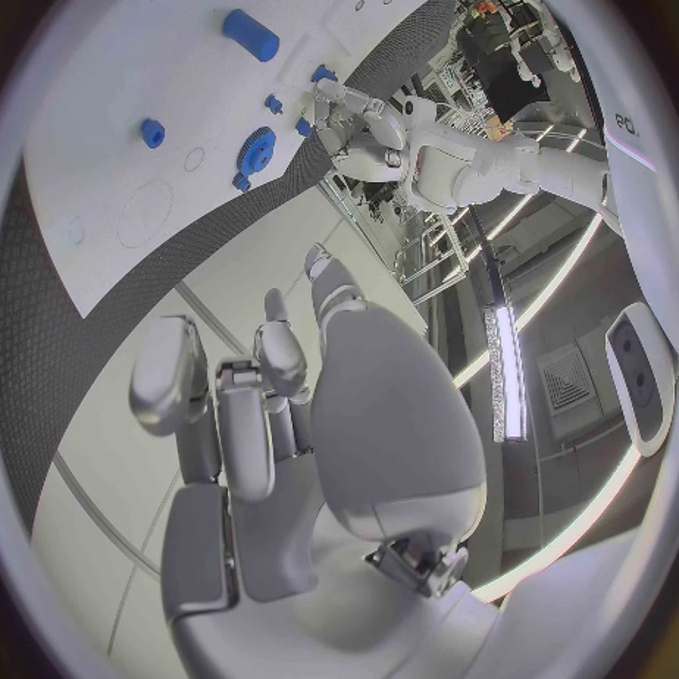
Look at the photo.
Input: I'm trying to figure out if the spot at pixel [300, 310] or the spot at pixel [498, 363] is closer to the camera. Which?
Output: The spot at pixel [498, 363].
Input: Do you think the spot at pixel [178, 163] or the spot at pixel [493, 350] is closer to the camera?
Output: The spot at pixel [178, 163].
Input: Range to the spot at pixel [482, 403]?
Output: 202 cm.
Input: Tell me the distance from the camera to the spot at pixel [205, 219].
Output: 24 cm.
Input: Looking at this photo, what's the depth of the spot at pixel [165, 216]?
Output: 15 cm.
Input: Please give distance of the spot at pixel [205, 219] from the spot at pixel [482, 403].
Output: 275 cm.
